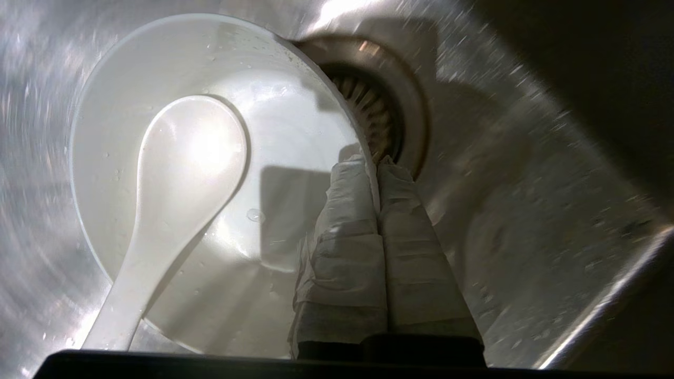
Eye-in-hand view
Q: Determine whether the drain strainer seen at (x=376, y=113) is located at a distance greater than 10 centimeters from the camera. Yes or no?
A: yes
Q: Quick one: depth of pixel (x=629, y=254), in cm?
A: 25.6 centimeters
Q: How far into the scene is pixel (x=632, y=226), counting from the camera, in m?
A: 0.253 meters
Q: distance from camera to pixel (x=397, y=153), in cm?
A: 25.1 centimeters
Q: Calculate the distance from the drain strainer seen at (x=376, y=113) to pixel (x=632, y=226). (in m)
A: 0.211 meters
